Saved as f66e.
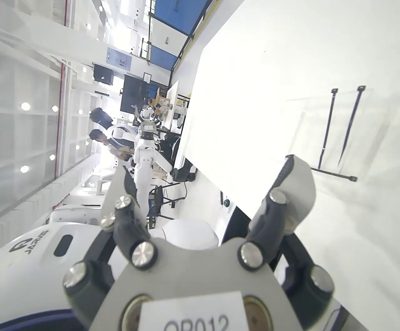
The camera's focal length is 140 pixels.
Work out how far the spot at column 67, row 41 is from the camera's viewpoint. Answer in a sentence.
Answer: The spot at column 67, row 41 sits about 2892 millimeters away.
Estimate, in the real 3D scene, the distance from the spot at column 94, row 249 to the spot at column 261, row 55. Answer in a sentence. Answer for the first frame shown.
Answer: It comes to 437 millimeters.
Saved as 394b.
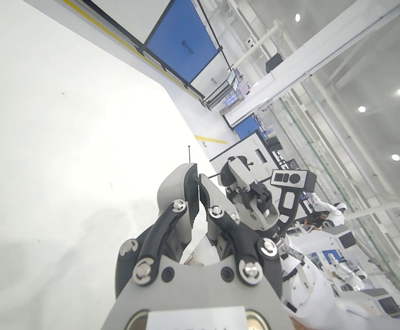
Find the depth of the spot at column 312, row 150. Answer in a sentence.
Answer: It's 3932 millimeters away.
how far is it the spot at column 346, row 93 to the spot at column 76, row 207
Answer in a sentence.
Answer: They're about 4673 millimeters apart.
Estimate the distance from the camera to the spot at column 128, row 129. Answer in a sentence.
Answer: It's about 317 millimeters away.
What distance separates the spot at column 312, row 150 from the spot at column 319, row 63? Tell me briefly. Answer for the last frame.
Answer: Roughly 2561 millimeters.
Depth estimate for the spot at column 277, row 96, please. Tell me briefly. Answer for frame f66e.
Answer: Maybe 283 millimeters.
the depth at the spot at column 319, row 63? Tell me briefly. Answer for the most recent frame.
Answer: Looks like 2145 millimeters.
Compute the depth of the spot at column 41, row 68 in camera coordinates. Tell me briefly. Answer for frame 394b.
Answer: 219 millimeters or so.
